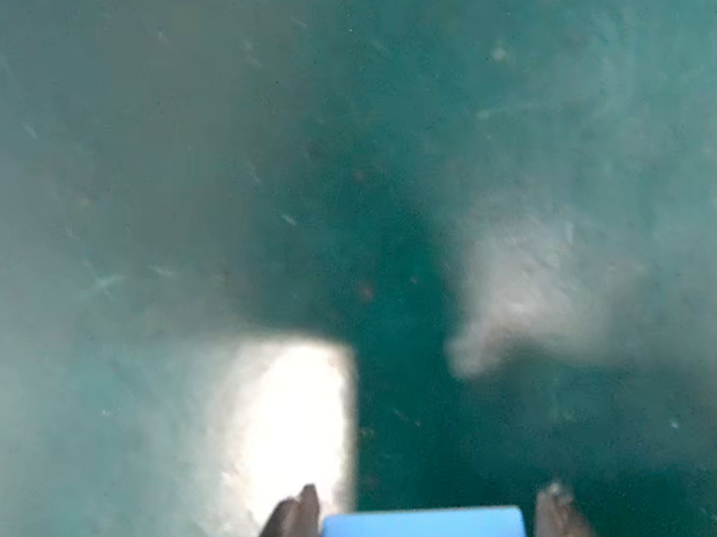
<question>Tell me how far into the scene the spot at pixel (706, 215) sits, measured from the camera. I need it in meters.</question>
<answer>The depth is 0.115 m.</answer>
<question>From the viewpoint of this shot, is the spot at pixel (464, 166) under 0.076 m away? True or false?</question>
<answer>False.</answer>
